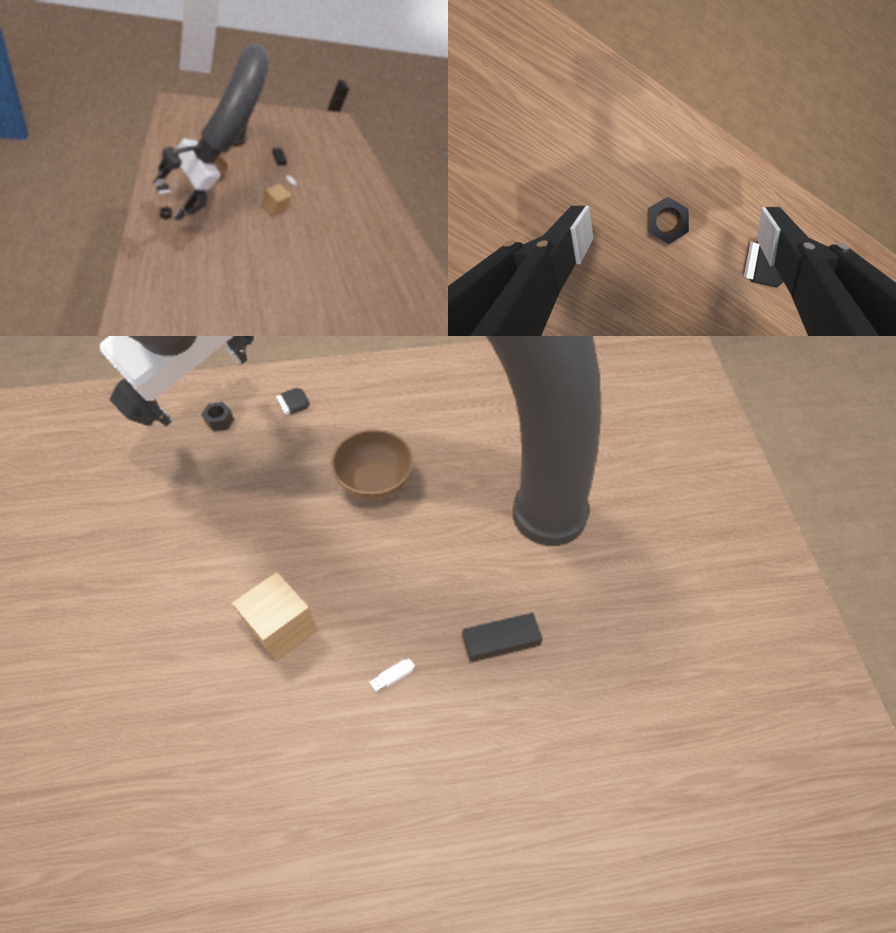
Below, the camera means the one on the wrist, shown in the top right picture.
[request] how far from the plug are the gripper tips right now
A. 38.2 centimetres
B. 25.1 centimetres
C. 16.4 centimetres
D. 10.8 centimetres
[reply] D
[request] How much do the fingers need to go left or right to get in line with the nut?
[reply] 0.3 centimetres right
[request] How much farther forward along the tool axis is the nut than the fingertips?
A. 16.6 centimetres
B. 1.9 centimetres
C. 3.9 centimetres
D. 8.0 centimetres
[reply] C
